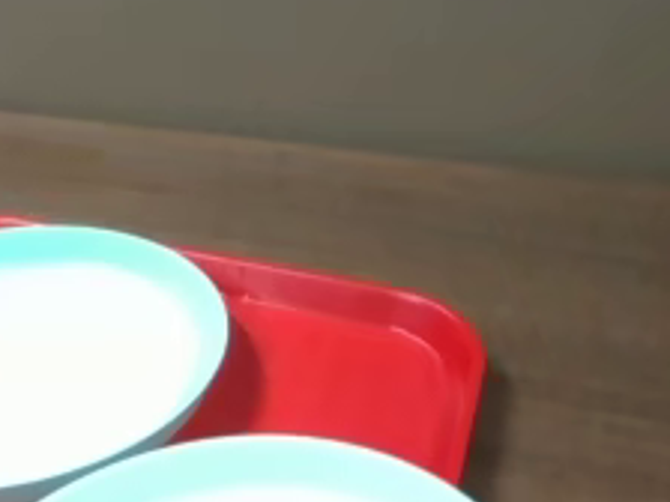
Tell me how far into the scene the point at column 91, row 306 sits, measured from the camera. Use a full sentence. From where the picture was taken, the point at column 91, row 306 is about 46.6 centimetres away.
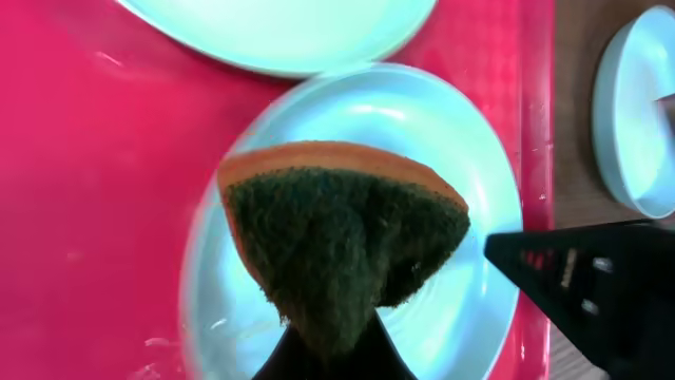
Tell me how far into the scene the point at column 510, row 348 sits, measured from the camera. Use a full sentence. From where the picture was taken, the point at column 510, row 348 is about 22.7 centimetres away.
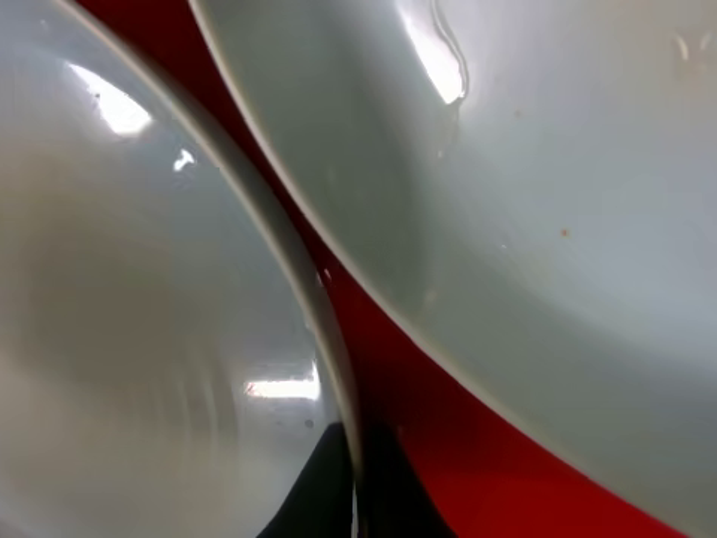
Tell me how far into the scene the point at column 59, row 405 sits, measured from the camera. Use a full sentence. From where the picture was taken, the point at column 59, row 405 is about 11.5 centimetres away.
